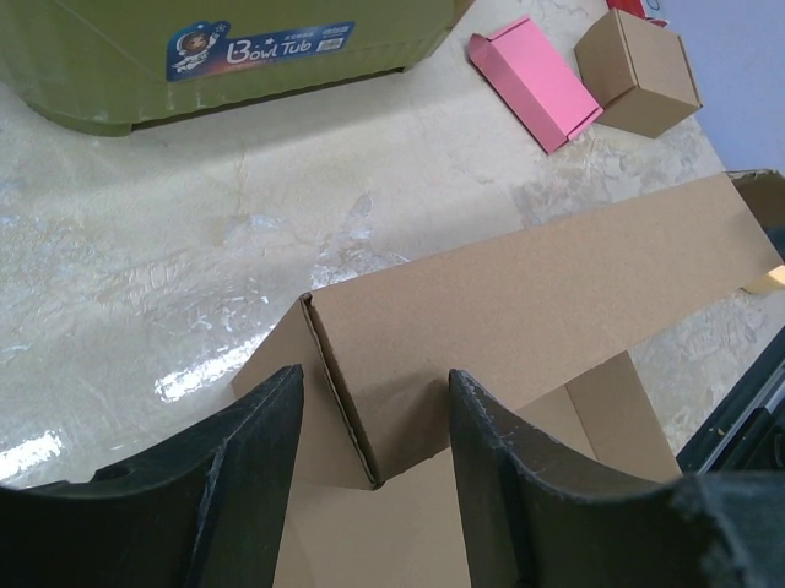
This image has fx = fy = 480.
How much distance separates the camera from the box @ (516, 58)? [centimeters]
46.7
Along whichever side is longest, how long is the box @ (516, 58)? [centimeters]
12.8
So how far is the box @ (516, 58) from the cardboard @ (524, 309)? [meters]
0.387
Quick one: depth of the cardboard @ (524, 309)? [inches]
6.8
